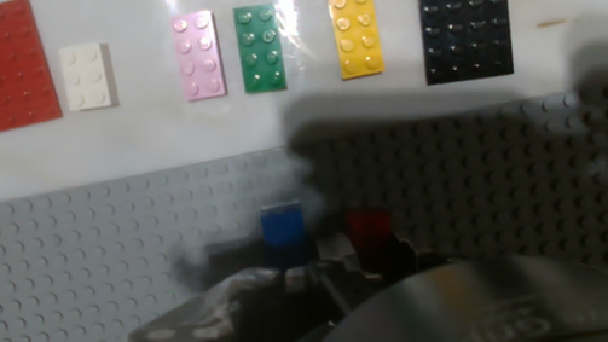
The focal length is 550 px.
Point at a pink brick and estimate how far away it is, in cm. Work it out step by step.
Location: (197, 50)
Endpoints: (191, 13), (205, 97)
Span in the image = sqrt((205 - 191)**2 + (97 - 13)**2) = 85 px
Physical span ~ 3.1 cm
Distance from the camera = focal length * physical span / span in the image = 550 * 3.1 / 85 = 20.1 cm
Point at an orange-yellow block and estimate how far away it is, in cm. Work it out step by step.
Location: (351, 3)
Endpoints: (335, 36), (375, 28)
Span in the image = sqrt((375 - 335)**2 + (36 - 28)**2) = 41 px
Physical span ~ 1.5 cm
Distance from the camera = focal length * physical span / span in the image = 550 * 1.5 / 41 = 20.1 cm
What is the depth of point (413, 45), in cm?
20.8
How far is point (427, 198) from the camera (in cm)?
21.4
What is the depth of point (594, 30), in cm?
20.5
